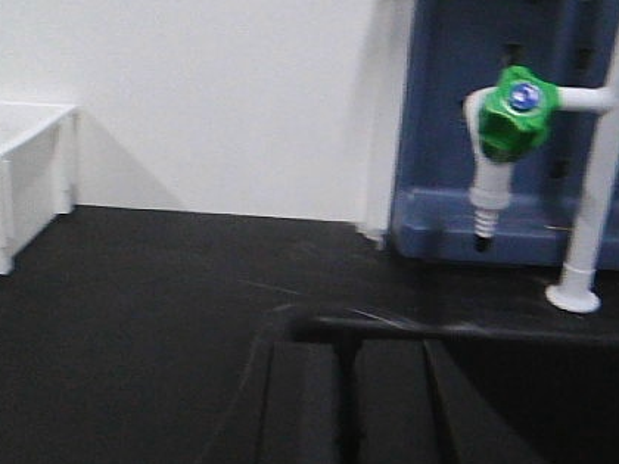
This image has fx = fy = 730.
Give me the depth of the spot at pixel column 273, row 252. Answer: Approximately 28 inches.
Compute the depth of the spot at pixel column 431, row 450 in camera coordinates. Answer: Approximately 4 inches.
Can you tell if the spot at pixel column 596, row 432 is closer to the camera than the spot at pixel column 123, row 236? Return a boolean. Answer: True
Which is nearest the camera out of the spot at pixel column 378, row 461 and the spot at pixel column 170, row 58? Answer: The spot at pixel column 378, row 461.
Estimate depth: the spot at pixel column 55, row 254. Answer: Approximately 27 inches.
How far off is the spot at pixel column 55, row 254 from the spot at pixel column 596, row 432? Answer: Approximately 20 inches.
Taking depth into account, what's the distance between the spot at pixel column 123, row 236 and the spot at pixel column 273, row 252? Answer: Approximately 6 inches.
